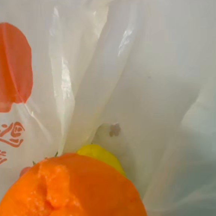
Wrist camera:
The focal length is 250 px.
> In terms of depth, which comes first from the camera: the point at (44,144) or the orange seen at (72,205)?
The orange seen at (72,205).
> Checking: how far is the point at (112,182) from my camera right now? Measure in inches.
3.6 in.
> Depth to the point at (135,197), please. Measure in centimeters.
9.5 cm.
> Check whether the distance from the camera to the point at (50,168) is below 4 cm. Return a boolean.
False
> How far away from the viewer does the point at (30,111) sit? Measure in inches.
6.6 in.
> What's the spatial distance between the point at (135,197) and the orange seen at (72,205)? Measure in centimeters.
2.7 cm.
